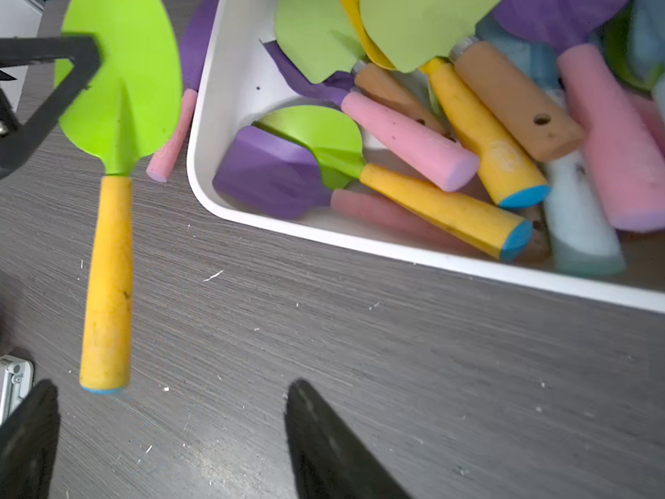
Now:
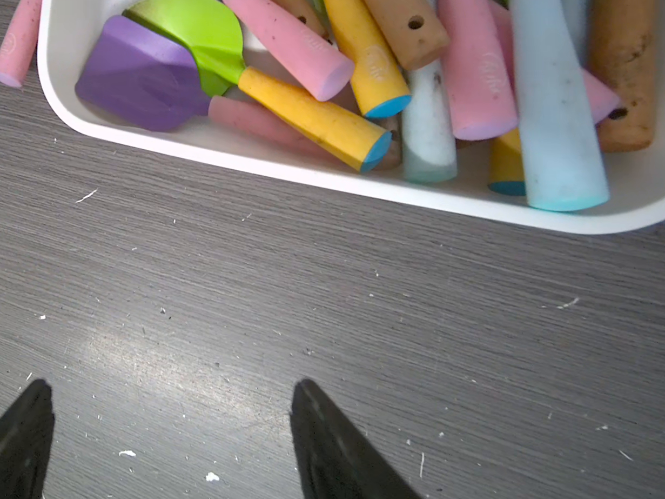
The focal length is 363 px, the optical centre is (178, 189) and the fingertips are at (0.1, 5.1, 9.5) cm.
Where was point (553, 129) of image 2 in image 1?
out of view
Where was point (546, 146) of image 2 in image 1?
out of view
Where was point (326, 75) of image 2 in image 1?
[450, 168]
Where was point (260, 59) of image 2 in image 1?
[381, 156]
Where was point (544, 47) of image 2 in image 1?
out of view
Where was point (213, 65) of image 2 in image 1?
[334, 163]
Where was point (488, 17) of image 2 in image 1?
[630, 110]
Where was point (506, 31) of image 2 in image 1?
[656, 122]
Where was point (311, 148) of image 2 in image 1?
[442, 237]
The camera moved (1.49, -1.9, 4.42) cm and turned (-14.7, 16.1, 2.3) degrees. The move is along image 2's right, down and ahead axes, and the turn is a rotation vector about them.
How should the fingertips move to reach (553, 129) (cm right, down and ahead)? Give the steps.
Same point in image 1: out of view, so can't triangulate
Depth by eye: about 16.4 cm
Right of the camera: about 17.1 cm
Down from the camera: about -2.6 cm
Offset = (right, down, depth) - fingertips = (17.1, -2.6, 16.4) - (0.1, 5.1, 9.5) = (17.0, -7.7, 6.9) cm
Is that point where the fingertips would close? no
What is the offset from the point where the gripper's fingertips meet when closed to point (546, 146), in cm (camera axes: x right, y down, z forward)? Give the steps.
Same point in image 1: out of view, so can't triangulate
Depth by eye: about 16.6 cm
Right of the camera: about 17.0 cm
Down from the camera: about -1.8 cm
Offset = (right, down, depth) - fingertips = (17.0, -1.8, 16.6) - (0.1, 5.1, 9.5) = (16.9, -6.9, 7.1) cm
Is that point where the fingertips would close? no
